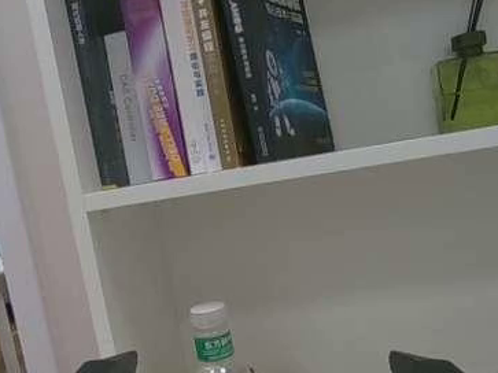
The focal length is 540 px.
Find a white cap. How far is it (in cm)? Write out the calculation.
Position in the image: (209, 316)
Edges: (191, 318), (225, 313)
Size in the image = sqrt((225 - 191)^2 + (318 - 313)^2) = 34 px
Real size ≈ 3.7 cm
Depth = focal length * real size / size in the image = 540 * 3.7 / 34 = 58.8 cm
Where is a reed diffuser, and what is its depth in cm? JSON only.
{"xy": [476, 85], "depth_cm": 67.1}
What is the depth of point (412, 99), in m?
0.71
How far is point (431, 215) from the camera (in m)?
0.74
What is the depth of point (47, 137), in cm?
80.0
